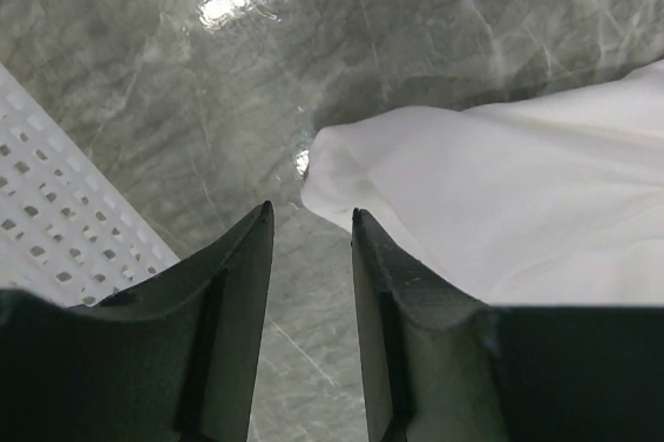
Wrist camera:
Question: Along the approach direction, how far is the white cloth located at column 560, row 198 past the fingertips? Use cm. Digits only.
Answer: 3.2

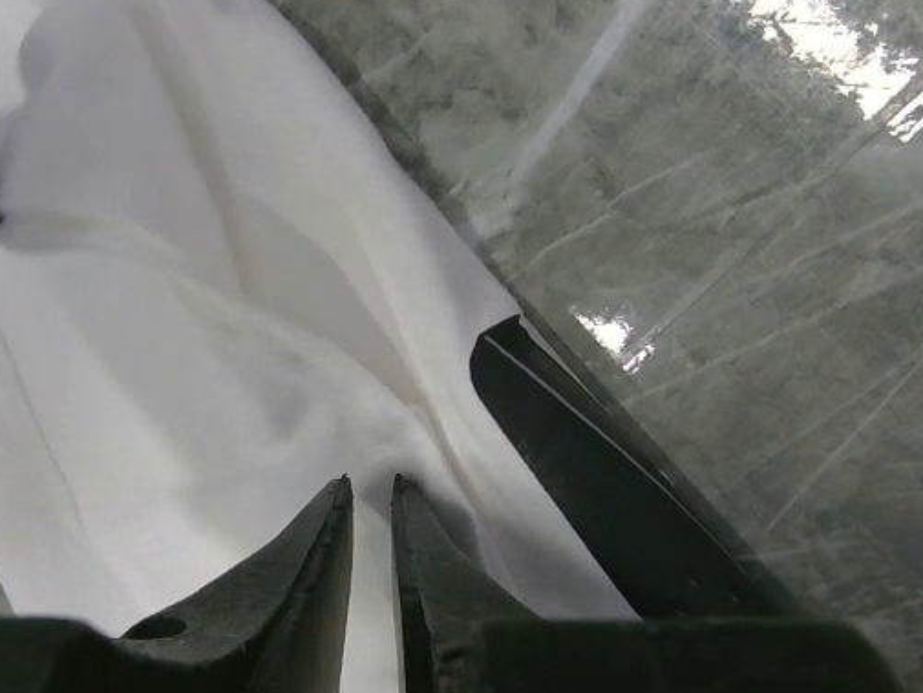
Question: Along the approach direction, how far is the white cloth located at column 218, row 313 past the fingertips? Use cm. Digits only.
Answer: 4.2

